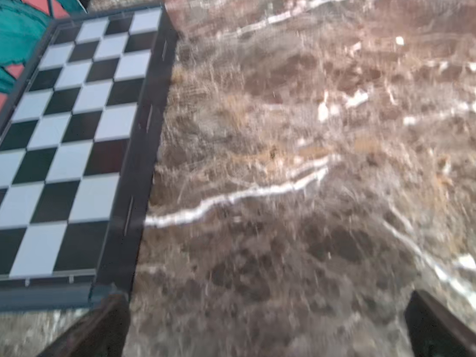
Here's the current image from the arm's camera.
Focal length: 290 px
> Find the left/right offset of the black-and-grey checkered board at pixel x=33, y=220 relative to the tips of the gripper. Roughly is fine. Say it as you would aloud.
left: six inches
> In gripper-forward terms, how far away is the black-and-grey checkered board from the tips? Roughly is fine. Say it as you would aloud.
three inches
